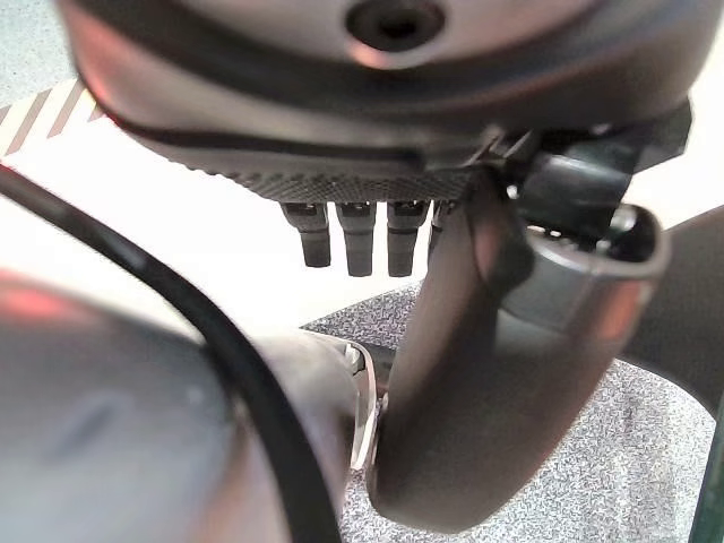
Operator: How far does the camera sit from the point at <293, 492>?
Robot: 7.4 cm
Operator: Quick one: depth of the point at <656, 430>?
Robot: 52.1 cm
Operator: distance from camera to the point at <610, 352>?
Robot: 6.4 cm
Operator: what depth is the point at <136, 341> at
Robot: 6.4 cm
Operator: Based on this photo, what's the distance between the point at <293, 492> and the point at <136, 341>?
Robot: 4.4 cm
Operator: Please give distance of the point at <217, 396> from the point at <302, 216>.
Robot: 7.5 cm
